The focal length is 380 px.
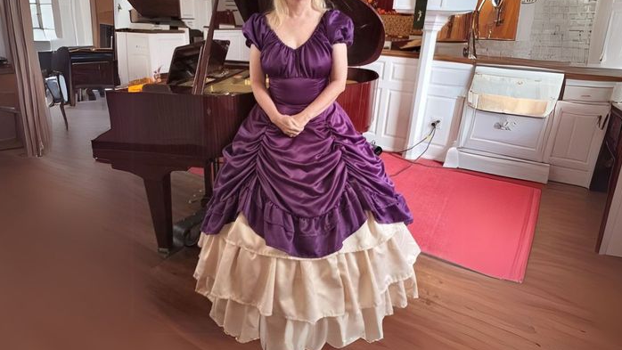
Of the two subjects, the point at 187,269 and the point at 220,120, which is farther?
the point at 187,269

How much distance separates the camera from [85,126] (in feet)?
14.6

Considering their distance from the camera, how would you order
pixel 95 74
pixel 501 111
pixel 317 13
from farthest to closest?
pixel 95 74 → pixel 501 111 → pixel 317 13

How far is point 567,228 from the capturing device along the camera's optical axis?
2767 mm

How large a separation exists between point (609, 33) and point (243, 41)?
13.5 feet

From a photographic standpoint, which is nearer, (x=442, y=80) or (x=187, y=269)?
(x=187, y=269)

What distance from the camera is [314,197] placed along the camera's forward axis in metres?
1.52

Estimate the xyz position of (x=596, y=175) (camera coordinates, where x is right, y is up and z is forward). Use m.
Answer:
(2.45, 0.01, 3.41)

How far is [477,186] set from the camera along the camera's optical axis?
335cm

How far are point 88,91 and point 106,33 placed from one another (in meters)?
1.49

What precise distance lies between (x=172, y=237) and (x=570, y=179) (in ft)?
11.1

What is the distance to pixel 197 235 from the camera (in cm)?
238

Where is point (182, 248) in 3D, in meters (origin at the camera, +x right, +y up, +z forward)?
(-0.76, -0.43, 2.28)

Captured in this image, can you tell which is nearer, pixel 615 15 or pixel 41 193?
pixel 41 193

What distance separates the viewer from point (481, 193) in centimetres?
321

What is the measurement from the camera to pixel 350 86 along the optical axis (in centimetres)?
214

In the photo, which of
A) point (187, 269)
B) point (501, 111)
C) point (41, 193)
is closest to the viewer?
point (187, 269)

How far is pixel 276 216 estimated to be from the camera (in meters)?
1.49

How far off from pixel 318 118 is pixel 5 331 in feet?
5.32

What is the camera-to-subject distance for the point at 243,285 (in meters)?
1.53

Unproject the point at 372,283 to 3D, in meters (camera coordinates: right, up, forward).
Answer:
(0.24, -0.42, 1.55)

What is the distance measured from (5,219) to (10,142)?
1.70 meters

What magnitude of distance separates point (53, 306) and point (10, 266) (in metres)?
0.49
